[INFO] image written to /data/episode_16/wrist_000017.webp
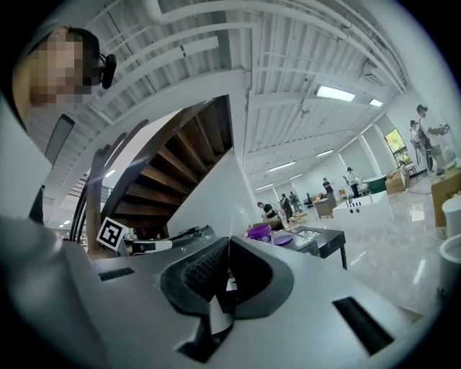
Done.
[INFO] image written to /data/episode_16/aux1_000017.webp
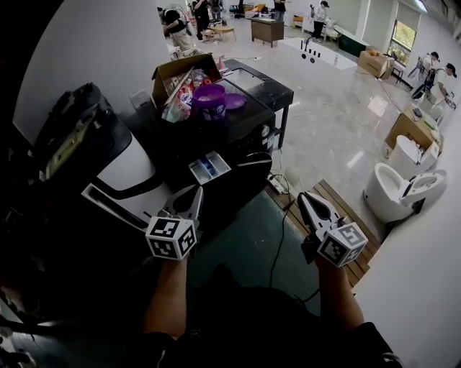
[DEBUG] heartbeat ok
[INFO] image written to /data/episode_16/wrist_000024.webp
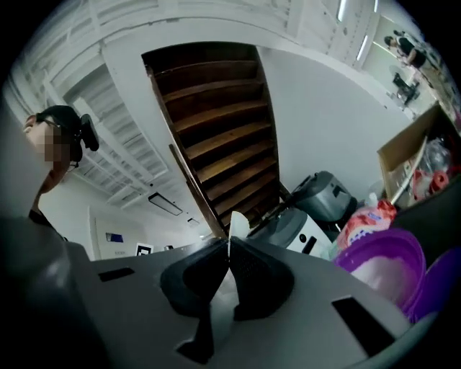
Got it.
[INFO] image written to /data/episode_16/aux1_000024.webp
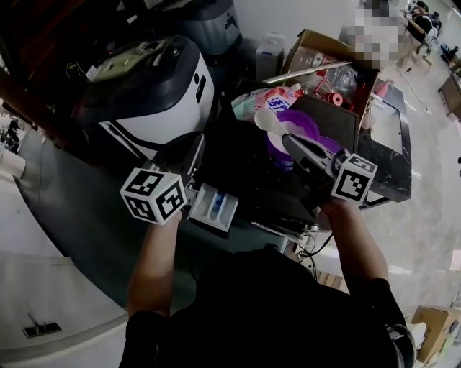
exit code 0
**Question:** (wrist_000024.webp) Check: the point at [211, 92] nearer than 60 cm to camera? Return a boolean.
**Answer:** False

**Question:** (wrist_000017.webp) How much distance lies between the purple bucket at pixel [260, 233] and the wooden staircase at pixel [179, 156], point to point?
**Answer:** 136.0 cm

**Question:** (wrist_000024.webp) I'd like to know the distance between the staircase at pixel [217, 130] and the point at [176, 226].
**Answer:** 345.1 cm

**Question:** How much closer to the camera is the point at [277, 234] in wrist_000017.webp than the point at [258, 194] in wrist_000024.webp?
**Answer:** 90.8 cm

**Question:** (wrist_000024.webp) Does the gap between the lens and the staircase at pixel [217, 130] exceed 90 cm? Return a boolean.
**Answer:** True

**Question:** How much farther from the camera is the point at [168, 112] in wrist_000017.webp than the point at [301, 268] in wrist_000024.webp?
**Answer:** 95.6 cm

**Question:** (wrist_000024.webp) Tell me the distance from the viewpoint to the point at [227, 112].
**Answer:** 101.2 cm

